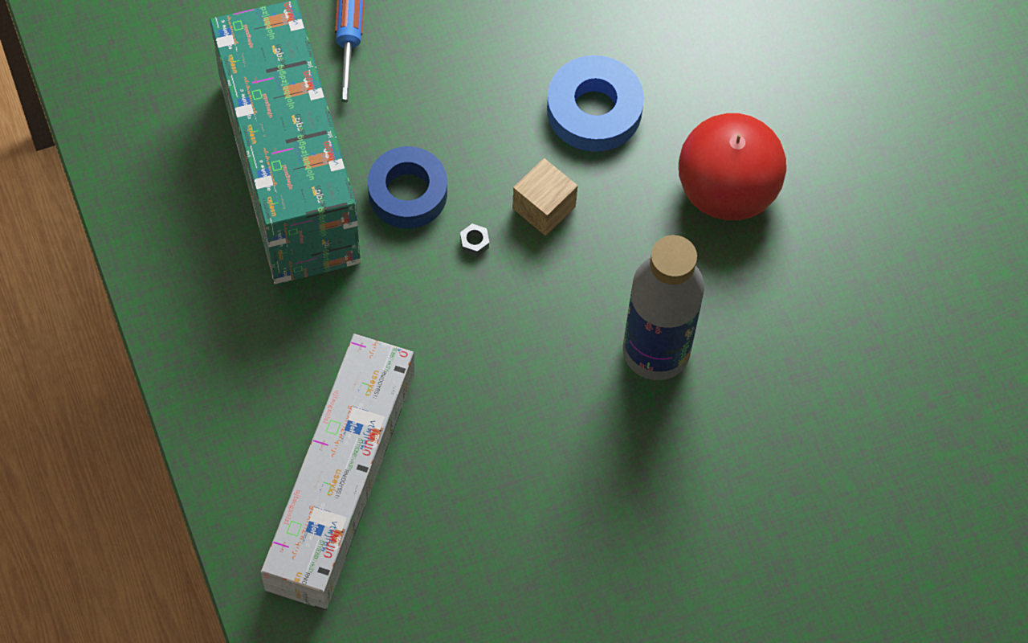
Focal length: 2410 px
[request] Camera-to-bottle near (663, 310) range? Measure in centimeters. Number only.
[reply] 161
[request] In this picture, how far from the camera is the block near (544, 197)? Measure in centimeters. Number only.
[reply] 173
[request] What depth would a depth sensor at the camera report for the box near (286, 141)? Measure in centimeters. Number only.
[reply] 167
